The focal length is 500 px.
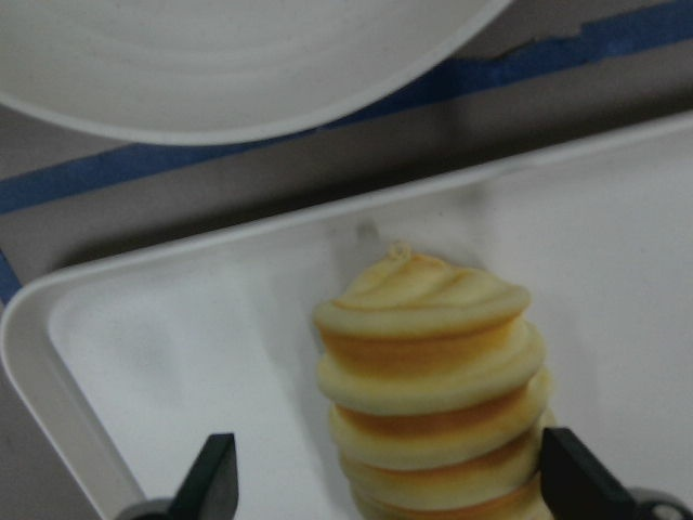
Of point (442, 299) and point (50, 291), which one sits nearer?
point (442, 299)

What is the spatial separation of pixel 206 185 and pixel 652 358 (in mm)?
150

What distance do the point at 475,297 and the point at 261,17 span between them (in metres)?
0.087

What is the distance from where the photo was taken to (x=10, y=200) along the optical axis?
0.507ft

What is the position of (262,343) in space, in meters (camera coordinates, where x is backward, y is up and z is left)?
(-0.169, -0.028, 0.029)

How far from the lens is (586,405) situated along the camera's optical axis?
171 millimetres

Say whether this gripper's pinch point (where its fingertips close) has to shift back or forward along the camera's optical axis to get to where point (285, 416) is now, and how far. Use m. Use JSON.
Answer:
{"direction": "forward", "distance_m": 0.021}

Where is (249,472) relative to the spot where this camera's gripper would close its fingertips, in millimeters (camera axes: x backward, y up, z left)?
(-34, -24, 50)

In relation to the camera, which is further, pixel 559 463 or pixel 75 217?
pixel 75 217

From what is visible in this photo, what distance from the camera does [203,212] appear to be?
15.2 cm

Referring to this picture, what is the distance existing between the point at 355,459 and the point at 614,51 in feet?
0.415

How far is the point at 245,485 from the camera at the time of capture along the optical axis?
7.75 inches

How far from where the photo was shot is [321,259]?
0.154 m

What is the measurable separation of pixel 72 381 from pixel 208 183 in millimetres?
93

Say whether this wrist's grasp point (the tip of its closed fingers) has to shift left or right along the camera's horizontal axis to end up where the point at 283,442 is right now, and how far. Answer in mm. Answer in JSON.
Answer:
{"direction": "left", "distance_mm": 36}

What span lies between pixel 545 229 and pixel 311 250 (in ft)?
0.226

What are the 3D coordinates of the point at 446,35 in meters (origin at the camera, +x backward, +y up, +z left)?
(-0.104, 0.046, -0.020)

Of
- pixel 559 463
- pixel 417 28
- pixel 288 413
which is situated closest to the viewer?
pixel 417 28

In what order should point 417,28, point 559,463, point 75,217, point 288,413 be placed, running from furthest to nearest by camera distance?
point 288,413 → point 75,217 → point 559,463 → point 417,28

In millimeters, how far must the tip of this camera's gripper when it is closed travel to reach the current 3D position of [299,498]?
61

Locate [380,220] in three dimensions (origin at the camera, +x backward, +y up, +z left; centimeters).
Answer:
(-14.8, 1.2, -0.9)

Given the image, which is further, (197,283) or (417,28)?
(197,283)

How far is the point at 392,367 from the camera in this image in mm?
124

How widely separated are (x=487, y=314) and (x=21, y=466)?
0.651ft

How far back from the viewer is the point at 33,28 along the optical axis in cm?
12.2

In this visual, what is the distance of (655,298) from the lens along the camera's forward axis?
15.3 centimetres

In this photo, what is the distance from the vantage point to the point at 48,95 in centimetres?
11.6
